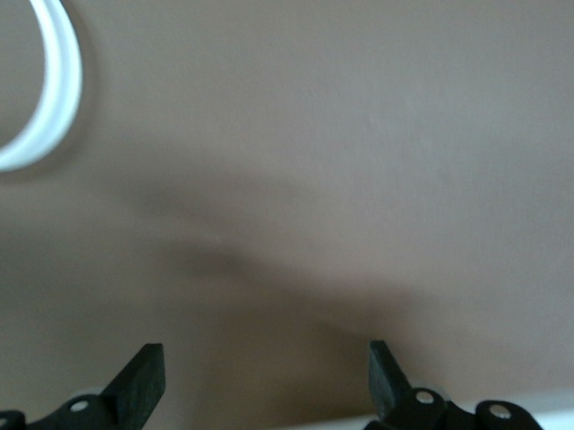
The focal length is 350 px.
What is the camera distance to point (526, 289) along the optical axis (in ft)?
0.908

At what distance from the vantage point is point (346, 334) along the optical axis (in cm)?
28.6

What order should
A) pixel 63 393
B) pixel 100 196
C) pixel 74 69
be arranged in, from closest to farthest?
pixel 74 69, pixel 100 196, pixel 63 393

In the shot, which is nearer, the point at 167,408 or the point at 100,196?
the point at 100,196

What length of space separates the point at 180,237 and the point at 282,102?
0.421ft

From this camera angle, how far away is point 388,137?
0.833ft

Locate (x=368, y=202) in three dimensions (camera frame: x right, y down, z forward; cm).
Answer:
(5.9, -1.3, 26.4)

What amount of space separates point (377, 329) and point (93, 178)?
0.826 ft

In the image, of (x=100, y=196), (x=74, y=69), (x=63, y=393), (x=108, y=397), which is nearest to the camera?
(x=108, y=397)

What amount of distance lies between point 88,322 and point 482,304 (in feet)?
1.061

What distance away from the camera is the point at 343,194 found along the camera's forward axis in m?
0.262

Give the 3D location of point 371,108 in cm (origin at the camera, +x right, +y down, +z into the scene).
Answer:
(5.9, -7.9, 25.0)

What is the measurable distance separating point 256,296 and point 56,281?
161 millimetres

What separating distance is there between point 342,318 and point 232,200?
130 millimetres

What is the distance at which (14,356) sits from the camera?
291 millimetres

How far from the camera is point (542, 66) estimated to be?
0.244 meters

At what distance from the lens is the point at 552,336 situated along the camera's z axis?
0.284 metres

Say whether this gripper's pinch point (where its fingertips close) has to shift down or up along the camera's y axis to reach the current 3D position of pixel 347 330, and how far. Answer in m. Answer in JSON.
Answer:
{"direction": "down", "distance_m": 0.029}

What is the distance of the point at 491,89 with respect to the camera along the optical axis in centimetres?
24.7

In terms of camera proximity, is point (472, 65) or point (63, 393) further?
point (63, 393)

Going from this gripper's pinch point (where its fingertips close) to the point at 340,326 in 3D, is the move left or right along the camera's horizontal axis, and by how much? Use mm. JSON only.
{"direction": "right", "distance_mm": 52}

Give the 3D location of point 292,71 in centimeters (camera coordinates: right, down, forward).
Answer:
(0.2, -10.4, 24.4)

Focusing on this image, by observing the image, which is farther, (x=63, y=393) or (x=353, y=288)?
(x=63, y=393)

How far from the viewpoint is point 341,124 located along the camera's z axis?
25.2 centimetres

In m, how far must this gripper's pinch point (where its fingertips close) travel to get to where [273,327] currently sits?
0.124

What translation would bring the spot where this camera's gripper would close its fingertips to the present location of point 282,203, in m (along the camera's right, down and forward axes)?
(0.005, -0.074, 0.100)

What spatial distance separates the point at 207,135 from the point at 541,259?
275mm
